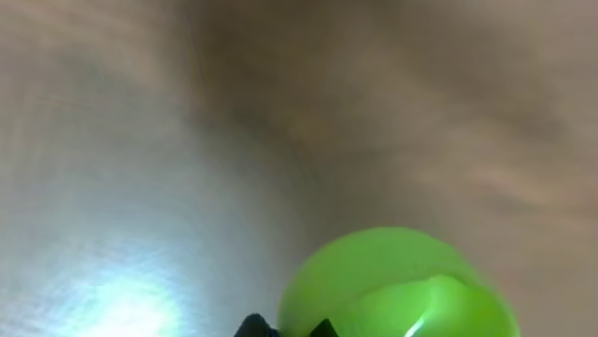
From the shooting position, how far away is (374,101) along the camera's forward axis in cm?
25.3

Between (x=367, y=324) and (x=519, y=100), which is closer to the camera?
(x=367, y=324)

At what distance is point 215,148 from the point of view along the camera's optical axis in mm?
236

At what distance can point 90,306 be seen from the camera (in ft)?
0.74

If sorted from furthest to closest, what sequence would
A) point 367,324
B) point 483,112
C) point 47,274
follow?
point 483,112 → point 47,274 → point 367,324

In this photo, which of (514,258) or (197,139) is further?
(514,258)

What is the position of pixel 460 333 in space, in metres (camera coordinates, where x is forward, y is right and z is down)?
(0.098, 0.032, 0.033)

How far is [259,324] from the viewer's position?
0.09 metres

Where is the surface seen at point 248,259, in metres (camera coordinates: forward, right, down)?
(0.241, -0.025, 0.045)

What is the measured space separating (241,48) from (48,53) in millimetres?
88

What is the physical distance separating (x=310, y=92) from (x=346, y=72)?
0.02 meters

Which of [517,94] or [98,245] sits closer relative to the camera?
[98,245]

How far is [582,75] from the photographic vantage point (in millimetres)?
278

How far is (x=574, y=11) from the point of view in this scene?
276 mm

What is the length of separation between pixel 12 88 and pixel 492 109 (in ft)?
0.79

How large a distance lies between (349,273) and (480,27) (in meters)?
0.22

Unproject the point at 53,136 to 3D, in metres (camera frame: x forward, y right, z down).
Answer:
(0.221, -0.113, -0.015)

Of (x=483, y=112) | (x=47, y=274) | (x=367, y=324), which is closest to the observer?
(x=367, y=324)

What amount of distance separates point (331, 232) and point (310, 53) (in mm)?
91

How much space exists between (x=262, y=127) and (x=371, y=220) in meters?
0.07

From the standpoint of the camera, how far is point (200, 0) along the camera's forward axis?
0.766 feet

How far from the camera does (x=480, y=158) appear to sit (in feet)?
0.87

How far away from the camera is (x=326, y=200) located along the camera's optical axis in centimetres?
24.8
